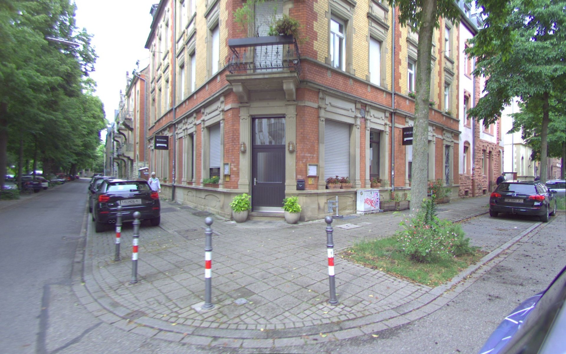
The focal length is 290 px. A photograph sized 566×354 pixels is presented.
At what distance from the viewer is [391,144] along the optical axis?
13139mm

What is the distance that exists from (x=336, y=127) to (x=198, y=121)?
236 inches

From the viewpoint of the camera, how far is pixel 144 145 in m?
29.5

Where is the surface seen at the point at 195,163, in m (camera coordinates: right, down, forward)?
(-3.74, -0.44, 13.13)

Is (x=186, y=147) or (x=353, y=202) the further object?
(x=186, y=147)

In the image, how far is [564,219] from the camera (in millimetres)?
11135

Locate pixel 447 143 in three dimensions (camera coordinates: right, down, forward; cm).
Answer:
(1043, -179, 1809)

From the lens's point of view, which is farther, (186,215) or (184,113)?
(184,113)

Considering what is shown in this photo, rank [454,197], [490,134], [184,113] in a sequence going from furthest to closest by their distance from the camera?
[490,134]
[454,197]
[184,113]

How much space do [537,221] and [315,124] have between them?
8.71m

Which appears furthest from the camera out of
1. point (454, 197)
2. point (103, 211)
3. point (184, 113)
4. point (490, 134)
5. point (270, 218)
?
point (490, 134)

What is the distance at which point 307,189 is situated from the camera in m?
9.30

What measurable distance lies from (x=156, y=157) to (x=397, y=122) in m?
15.6

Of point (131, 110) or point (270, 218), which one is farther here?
point (131, 110)

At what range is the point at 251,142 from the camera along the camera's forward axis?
9815 mm

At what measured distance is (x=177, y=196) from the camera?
1591 cm

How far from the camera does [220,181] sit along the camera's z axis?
10.5m

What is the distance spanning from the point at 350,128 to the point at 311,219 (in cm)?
402

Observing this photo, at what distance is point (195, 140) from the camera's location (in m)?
13.2

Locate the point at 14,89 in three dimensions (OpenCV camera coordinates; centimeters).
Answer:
(-1244, -381, 1375)

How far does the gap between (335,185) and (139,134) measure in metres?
25.2

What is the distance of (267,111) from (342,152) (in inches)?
133

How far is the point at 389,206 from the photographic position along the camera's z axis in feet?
40.0
